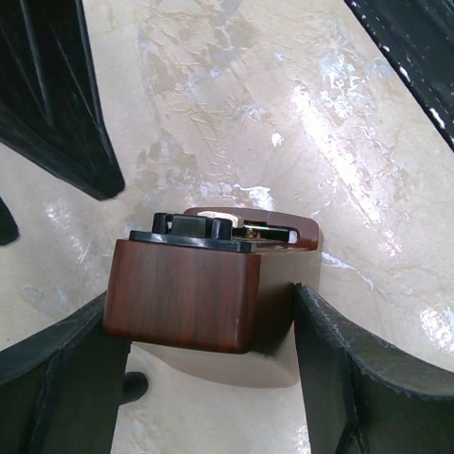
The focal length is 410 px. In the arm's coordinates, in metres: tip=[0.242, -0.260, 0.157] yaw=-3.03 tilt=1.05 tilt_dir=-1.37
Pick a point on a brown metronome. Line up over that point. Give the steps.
Brown metronome: pixel (206, 273)
Spot straight below the gripper: (212, 297)
Gap right in the image: about 0.008 m
Gap up in the image: about 0.003 m
Image right, in the arm's axes = (cos(yaw), sin(yaw)) = (cos(-3.03), sin(-3.03)) = (-0.994, -0.111)
Image up, in the arm's axes = (-sin(yaw), cos(yaw)) = (0.111, -0.994)
Move = gap right * image right + gap up * image up = 0.008 * (-0.994, -0.111) + 0.003 * (0.111, -0.994) = (-0.008, -0.004) m
Target = tip + move = (0.242, -0.260) + (-0.008, -0.004) = (0.234, -0.264) m
Length of the move = sqrt((-0.008)^2 + (-0.004)^2) = 0.009 m
Lined up to begin with (within 0.02 m)? 0.009 < 0.02, so yes
